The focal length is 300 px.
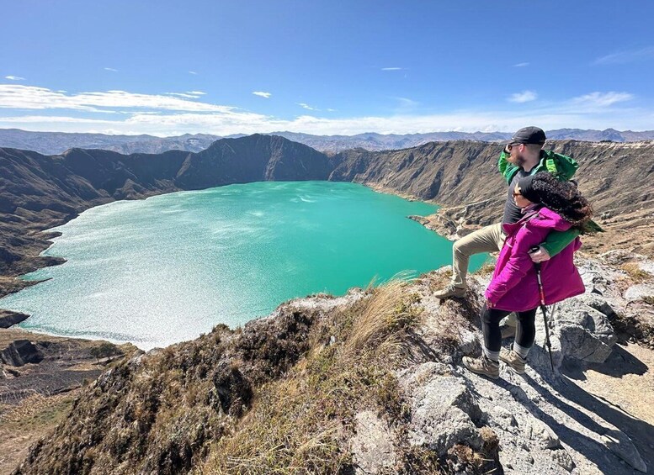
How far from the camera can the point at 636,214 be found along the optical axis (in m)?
71.8

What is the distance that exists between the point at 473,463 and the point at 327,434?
1.48m

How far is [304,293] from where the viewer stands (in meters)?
52.1

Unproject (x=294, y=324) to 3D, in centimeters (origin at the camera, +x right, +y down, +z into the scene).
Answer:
(-91, 241, 837)

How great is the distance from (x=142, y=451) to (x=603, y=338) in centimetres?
1118

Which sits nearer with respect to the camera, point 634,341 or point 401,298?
point 401,298

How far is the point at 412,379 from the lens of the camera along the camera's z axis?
3.82 m

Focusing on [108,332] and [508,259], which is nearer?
[508,259]

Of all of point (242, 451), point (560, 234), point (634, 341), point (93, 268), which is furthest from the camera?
point (93, 268)

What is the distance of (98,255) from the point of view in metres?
78.1

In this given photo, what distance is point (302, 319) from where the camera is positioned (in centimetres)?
846

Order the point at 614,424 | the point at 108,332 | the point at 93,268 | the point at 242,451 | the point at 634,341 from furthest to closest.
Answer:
the point at 93,268 > the point at 108,332 > the point at 634,341 > the point at 614,424 > the point at 242,451

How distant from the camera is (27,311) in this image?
5525 centimetres

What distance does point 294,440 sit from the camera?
3.44 m

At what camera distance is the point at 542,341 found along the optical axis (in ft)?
19.0

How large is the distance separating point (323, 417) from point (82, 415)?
41.2ft

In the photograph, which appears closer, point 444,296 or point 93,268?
point 444,296

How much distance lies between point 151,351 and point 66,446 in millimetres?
3678

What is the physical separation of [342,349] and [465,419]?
2054mm

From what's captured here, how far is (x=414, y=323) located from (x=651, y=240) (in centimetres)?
6746

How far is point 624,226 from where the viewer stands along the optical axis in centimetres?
6456

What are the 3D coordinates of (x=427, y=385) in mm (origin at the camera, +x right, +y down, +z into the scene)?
(1218, 1802, 3660)

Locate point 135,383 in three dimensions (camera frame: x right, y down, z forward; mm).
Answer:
(-6677, 5096, 10469)
